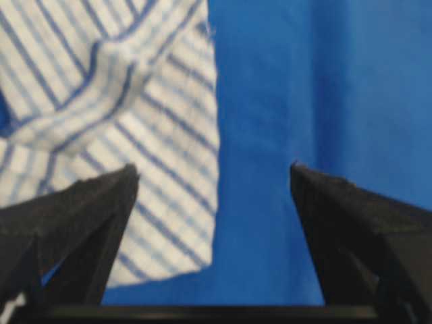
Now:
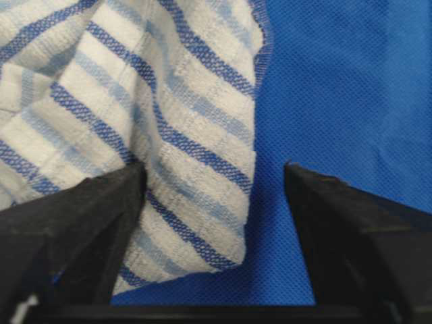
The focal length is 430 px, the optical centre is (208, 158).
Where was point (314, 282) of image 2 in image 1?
on the gripper
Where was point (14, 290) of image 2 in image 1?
on the gripper
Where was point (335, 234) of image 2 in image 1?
on the gripper
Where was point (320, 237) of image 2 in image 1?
on the gripper
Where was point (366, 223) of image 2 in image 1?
on the gripper
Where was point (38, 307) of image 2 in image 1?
on the gripper
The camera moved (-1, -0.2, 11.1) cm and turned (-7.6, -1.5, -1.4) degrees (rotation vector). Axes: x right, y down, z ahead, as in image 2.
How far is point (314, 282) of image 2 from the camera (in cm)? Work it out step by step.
In image 1: it moves with the camera, so can't triangulate
Estimated depth ≈ 13.0 cm
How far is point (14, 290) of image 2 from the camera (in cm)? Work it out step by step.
In image 1: it moves with the camera, so can't triangulate
Estimated depth ≈ 7.9 cm
